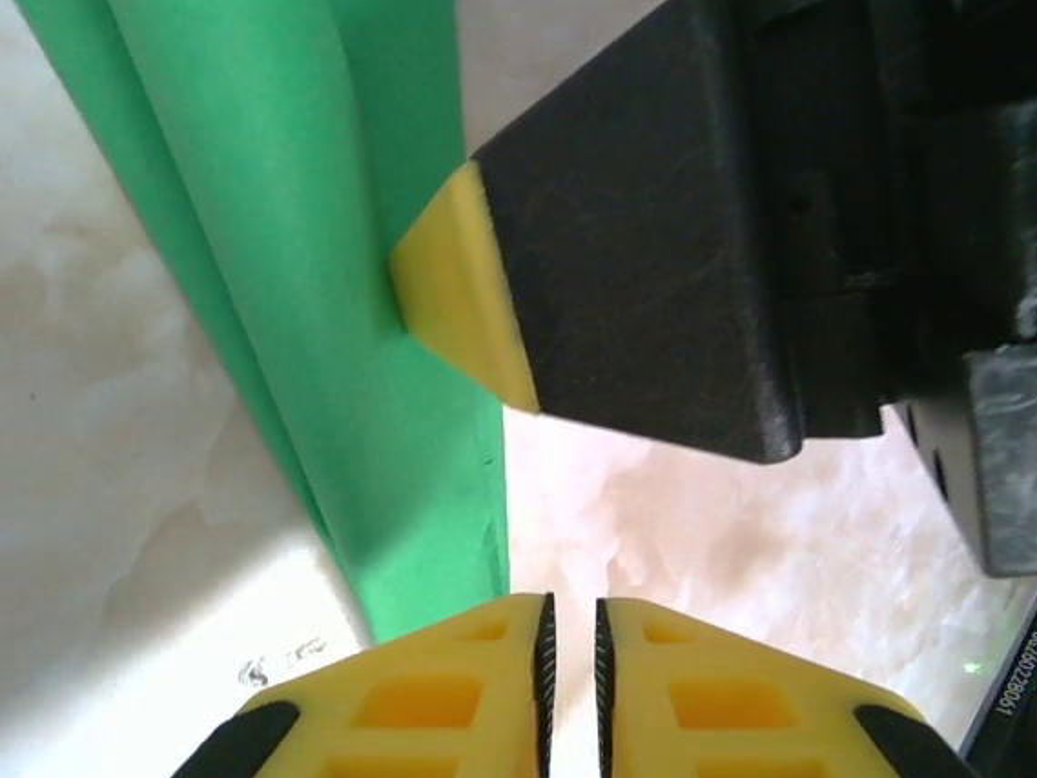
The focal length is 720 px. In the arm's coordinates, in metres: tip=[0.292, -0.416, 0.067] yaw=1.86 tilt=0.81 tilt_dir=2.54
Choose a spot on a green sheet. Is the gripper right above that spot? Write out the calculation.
Green sheet: pixel (257, 71)
Going straight down, the gripper lands at: (413, 561)
Offset right in the image ≈ -0.033 m
Offset up in the image ≈ 0.076 m
Image right, in the arm's axes = (cos(yaw), sin(yaw)) = (cos(1.86), sin(1.86)) = (-0.285, 0.958)
Image up, in the arm's axes = (-sin(yaw), cos(yaw)) = (-0.958, -0.285)
Move = offset right × image right + offset up × image up = -0.033 × (-0.285, 0.958) + 0.076 × (-0.958, -0.285) = (-0.063, -0.053) m
New position = tip + move = (0.292, -0.416) + (-0.063, -0.053) = (0.229, -0.469) m
Length of the move = √((-0.063)² + (-0.053)²) = 0.082 m
Lined up (within 0.02 m)? 0.082 ≥ 0.02, so no
